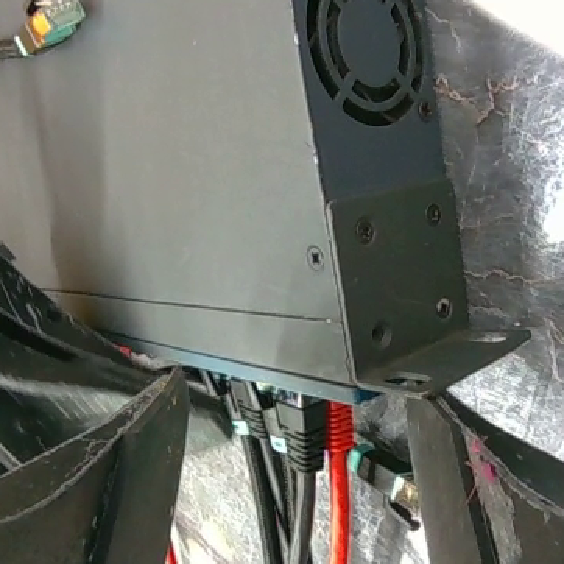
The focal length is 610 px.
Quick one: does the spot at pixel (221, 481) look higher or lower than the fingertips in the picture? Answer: lower
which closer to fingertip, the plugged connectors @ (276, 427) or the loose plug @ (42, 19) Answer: plugged connectors
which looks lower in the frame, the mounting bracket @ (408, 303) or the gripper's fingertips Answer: the gripper's fingertips
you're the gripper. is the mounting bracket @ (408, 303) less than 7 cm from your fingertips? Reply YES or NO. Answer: YES
